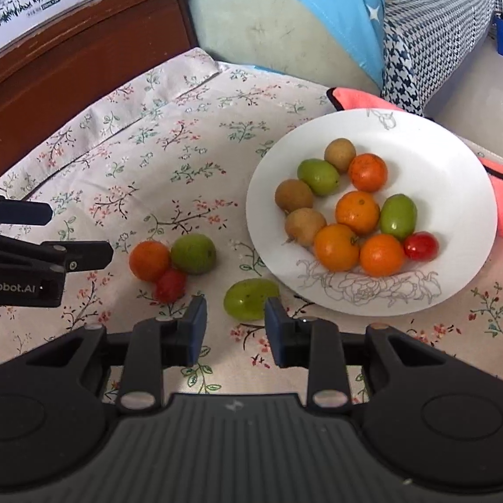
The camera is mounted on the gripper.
Prompt: If this photo were printed across a two-page spread, which page would the white plate near <436, 161> be on, right or left?
Response: right

Prompt: Should the camera pan left to bring the white plate near <436, 161> to the centre of the shot?
Response: no

Prompt: With pixel columns counted from the left edge, is the red tomato near <171, 286>'s column minus the centre column negative or positive?
Response: negative

